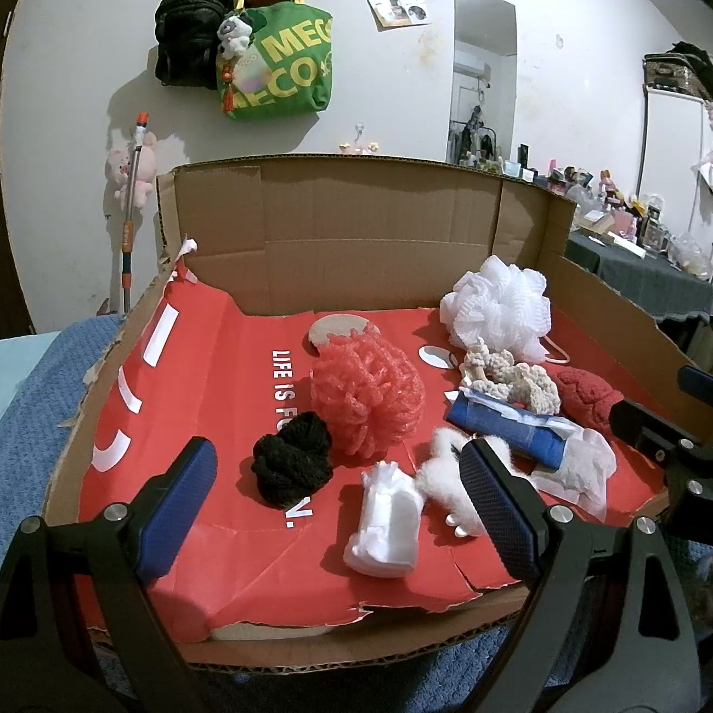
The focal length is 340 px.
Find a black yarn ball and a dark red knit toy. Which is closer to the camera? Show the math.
Black yarn ball: at (291, 467), depth ≈ 13.9 cm
Dark red knit toy: at (589, 395), depth ≈ 17.8 cm
Comparison: 13.9 < 17.8
Closer: black yarn ball
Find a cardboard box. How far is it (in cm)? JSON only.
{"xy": [356, 236], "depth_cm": 27.0}
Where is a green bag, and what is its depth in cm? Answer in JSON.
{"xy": [279, 66], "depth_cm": 66.6}
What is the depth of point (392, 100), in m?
0.90
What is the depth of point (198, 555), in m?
0.12
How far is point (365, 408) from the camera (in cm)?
13.9
